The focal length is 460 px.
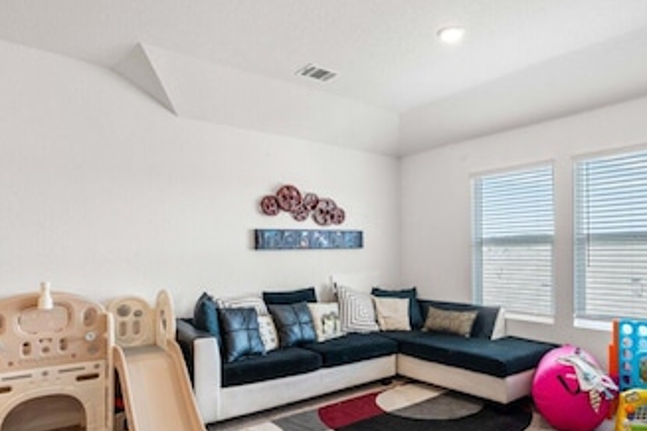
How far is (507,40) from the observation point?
3143 mm

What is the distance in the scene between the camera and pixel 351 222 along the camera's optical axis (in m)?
5.11

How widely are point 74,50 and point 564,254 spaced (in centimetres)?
414

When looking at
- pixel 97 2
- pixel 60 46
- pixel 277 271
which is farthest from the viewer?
pixel 277 271

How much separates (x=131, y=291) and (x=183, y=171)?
1086 mm

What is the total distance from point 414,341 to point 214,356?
1.77 meters

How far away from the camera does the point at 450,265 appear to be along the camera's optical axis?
490 centimetres

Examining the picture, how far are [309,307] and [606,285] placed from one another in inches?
101

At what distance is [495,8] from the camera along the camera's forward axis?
275 centimetres

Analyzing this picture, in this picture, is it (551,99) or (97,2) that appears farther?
(551,99)

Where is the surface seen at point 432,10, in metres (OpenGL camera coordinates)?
(0.68, 1.22, -2.82)

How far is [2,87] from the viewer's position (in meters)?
3.46

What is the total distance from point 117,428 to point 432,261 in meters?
3.35

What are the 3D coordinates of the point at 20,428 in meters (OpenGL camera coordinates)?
(-2.04, -1.47, -3.31)

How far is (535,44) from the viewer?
3172 mm

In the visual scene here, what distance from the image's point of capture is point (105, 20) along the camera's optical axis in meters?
3.13

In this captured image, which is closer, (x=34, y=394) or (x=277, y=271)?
(x=34, y=394)

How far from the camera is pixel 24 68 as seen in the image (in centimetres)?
353

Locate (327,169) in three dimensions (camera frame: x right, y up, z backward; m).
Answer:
(0.09, 0.47, -5.00)

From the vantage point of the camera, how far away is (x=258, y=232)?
4454 millimetres

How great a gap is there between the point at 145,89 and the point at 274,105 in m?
1.03

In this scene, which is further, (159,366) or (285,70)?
(285,70)

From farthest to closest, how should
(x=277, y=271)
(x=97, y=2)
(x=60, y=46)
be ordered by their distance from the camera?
(x=277, y=271), (x=60, y=46), (x=97, y=2)
